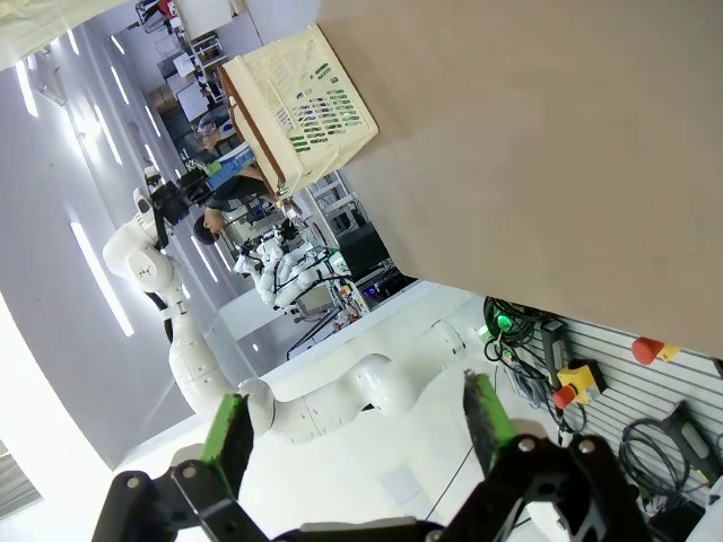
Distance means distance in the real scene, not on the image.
If I drew a straight line from the point at (104, 368) to the point at (275, 376), how long would it be? Tell me briefly.
I'd say 1.49 m.

farther from camera: the point at (168, 368) or the point at (144, 71)? Tell me briefly.
The point at (144, 71), it's more distant.

Compute the depth of the point at (441, 329) in camera coordinates. Tell me briefly.
0.96 m.

How distant is the point at (168, 368) from the point at (145, 320)? Tell me briefly.
0.54 m

Compute the depth of the point at (445, 148) in camera coordinates. Tell me briefly.
It's 0.55 m away.

